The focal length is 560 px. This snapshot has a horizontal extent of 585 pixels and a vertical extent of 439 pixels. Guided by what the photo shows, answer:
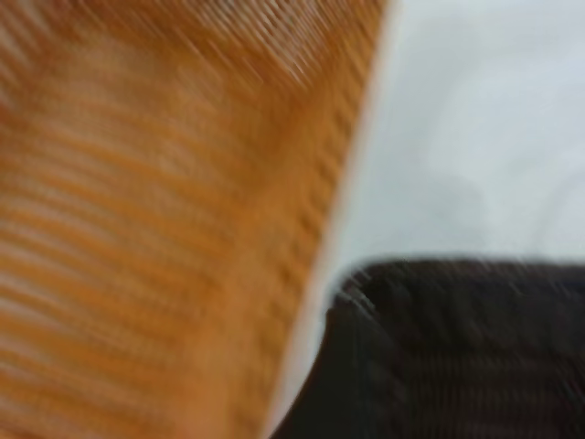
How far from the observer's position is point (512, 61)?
0.495m

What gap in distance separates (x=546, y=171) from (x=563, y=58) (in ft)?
0.375

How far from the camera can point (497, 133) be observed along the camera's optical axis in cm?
47.0

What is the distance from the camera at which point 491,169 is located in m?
0.459

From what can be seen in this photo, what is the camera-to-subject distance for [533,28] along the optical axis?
509mm

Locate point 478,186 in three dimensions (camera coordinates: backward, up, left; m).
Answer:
(-0.454, 0.032, -0.145)

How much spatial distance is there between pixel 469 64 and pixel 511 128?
0.223ft

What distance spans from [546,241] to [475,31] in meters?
0.199

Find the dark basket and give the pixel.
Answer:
(467, 358)

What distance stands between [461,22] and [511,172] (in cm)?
14.7

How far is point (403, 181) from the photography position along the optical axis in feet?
1.476

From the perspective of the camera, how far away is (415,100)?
47.2 cm

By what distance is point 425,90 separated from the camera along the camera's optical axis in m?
0.476

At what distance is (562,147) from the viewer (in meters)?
0.467

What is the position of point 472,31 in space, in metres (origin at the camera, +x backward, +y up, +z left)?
(-0.501, 0.173, -0.154)
